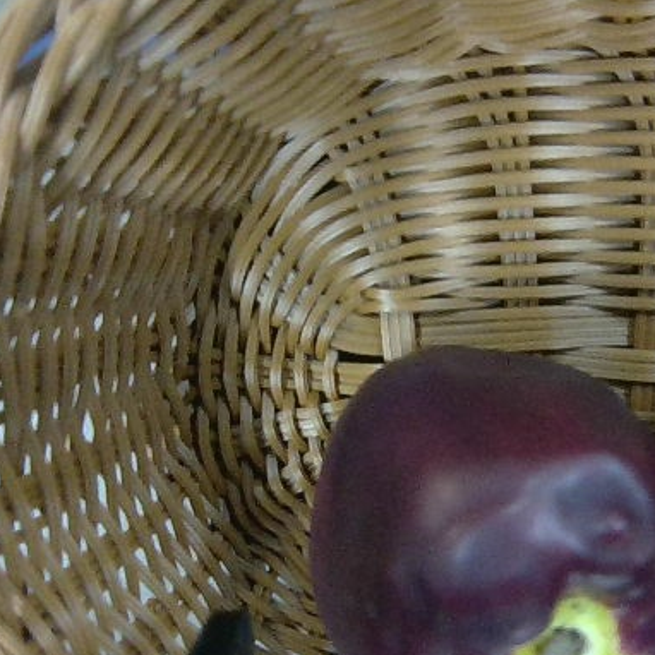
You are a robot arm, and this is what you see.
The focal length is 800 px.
* **the basket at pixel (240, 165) up/down offset (gripper frame) (m):** 0.09 up
* **alignment offset from the gripper axis to the maroon apple at pixel (518, 587) (m):** 0.00 right and 0.02 up
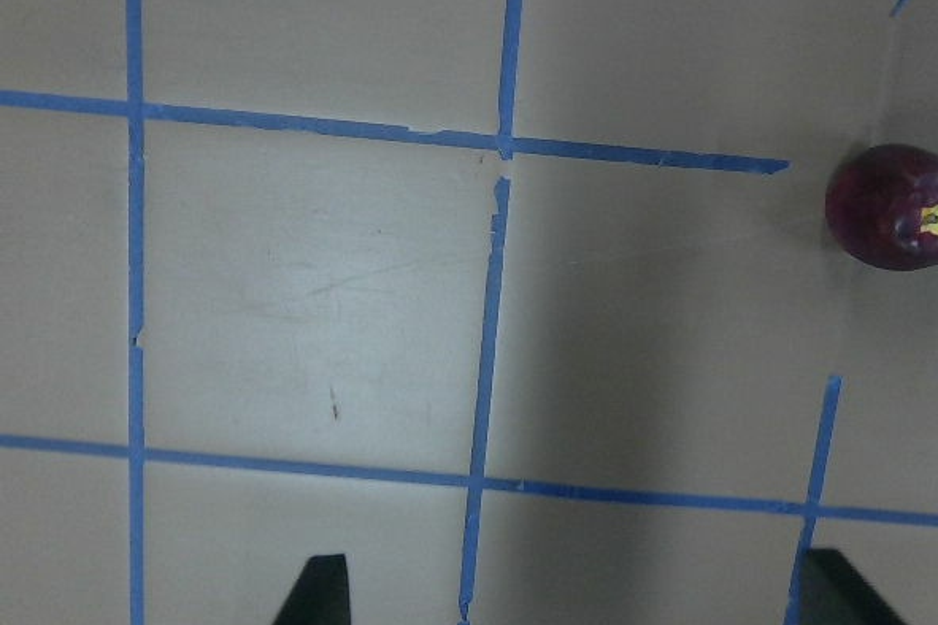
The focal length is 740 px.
* **the maroon apple up/down offset (gripper frame) (m):** 0.08 up
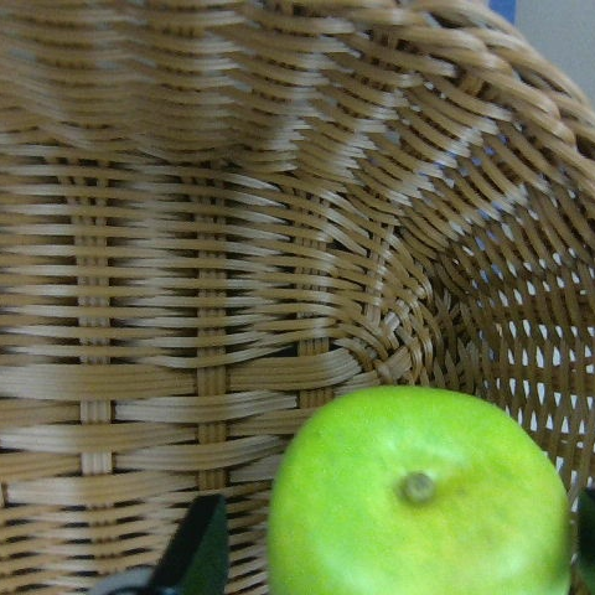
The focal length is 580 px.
* **the basket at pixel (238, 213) up/down offset (gripper frame) (m):** 0.08 up
